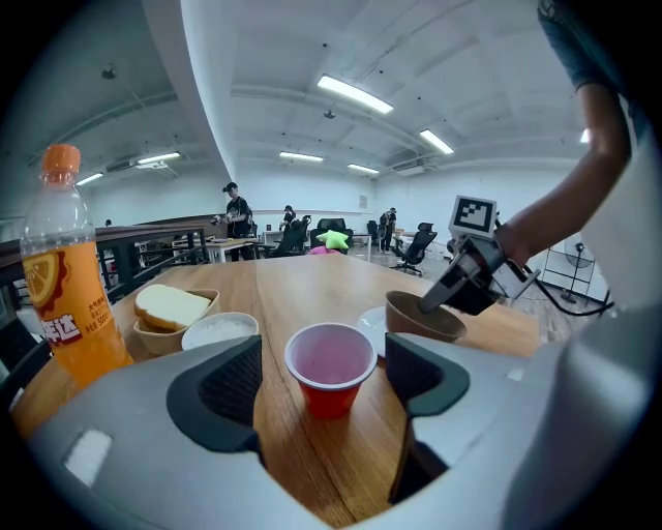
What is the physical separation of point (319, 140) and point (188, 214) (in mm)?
4738

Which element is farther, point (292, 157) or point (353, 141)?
point (292, 157)

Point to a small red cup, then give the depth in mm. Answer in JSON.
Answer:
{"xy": [331, 363], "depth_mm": 152}

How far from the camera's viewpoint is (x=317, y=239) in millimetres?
1860

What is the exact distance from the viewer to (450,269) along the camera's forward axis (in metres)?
0.19

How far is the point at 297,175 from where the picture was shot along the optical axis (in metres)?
5.25

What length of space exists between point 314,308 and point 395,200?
6514 millimetres

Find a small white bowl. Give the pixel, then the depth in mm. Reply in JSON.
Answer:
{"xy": [218, 330], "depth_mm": 191}

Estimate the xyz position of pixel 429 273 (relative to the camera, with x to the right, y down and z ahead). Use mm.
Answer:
(2256, 248, 3062)

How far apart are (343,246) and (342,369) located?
151.9 cm

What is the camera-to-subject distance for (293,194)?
17.619 ft

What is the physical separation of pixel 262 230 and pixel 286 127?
3.34 m

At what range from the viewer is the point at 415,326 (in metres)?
0.15

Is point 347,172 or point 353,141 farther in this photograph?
point 347,172

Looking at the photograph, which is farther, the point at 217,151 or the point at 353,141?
the point at 353,141

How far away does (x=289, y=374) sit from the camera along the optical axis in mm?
170

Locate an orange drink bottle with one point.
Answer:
(66, 273)

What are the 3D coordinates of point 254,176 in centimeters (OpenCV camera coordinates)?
(-246.8, -295.2, 467.1)

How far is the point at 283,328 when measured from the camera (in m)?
0.26

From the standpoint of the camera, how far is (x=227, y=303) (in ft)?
1.11
